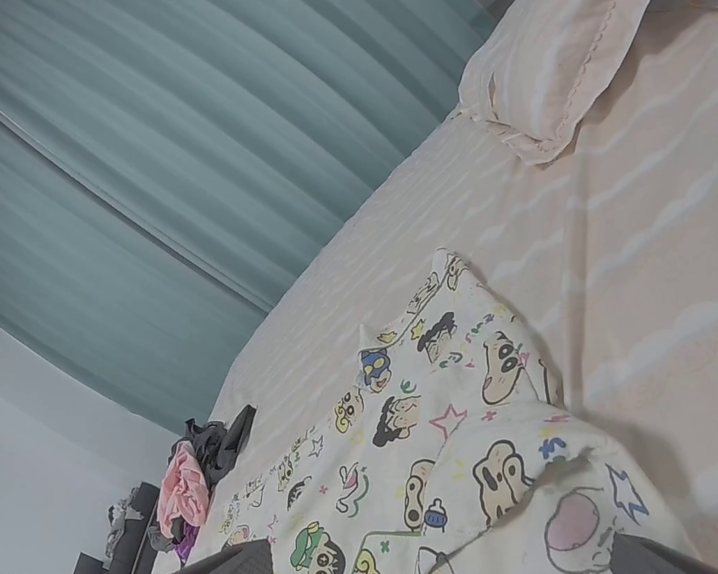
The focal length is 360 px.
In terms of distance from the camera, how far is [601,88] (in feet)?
1.038

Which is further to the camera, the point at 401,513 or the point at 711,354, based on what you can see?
the point at 401,513

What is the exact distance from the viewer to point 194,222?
5.695 ft

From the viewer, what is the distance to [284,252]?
1.770 m

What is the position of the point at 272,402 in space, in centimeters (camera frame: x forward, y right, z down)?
(67.6, -17.2, 21.7)

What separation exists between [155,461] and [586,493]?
3000mm

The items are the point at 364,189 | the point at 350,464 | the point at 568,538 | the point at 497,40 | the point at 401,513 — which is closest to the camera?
the point at 568,538

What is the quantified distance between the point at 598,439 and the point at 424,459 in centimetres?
12.5

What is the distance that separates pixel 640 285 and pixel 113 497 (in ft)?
10.177

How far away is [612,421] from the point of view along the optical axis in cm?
13.4

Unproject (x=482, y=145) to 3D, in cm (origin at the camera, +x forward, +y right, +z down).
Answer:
(56.0, 19.1, -23.6)

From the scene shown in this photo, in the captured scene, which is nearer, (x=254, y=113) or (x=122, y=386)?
(x=254, y=113)

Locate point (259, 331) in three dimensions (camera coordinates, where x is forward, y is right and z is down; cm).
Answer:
(159.2, -44.1, 18.4)

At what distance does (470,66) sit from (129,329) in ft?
7.174

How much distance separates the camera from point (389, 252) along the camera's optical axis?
0.618 meters

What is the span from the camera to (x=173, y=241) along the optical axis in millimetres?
1784

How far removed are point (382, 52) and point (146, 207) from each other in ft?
4.171

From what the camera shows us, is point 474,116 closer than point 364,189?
Yes

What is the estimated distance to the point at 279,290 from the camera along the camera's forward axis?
6.123 ft

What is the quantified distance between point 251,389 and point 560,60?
3.136 ft

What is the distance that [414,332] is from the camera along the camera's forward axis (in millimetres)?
342

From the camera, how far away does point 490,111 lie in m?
0.539

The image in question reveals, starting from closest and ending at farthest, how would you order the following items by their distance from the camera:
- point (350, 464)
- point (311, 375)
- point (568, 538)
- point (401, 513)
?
point (568, 538)
point (401, 513)
point (350, 464)
point (311, 375)
